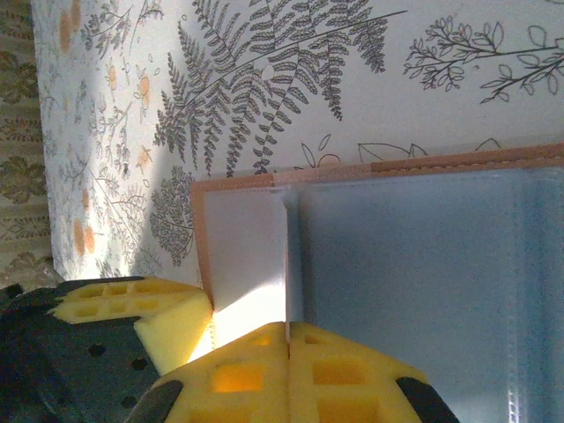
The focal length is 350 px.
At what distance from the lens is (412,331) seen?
0.10 meters

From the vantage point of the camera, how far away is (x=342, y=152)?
11.3 centimetres

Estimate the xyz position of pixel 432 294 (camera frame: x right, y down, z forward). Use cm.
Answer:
(3.9, 2.2, 9.1)

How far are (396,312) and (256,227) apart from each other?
0.211 feet

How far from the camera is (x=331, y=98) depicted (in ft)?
0.37

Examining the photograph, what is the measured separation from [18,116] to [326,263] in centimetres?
55.6

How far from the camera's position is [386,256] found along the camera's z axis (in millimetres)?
99

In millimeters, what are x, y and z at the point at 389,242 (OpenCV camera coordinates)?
(30, 9, 98)

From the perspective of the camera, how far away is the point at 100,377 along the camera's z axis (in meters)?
0.13

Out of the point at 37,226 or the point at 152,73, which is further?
the point at 37,226

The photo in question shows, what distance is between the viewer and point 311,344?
78 mm

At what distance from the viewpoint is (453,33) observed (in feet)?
0.28

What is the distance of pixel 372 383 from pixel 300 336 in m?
0.02

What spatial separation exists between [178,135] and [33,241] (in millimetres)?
461

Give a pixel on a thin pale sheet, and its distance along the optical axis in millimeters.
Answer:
(286, 256), 123 millimeters

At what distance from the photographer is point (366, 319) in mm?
106

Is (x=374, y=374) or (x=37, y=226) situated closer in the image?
(x=374, y=374)

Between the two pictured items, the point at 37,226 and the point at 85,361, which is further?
the point at 37,226
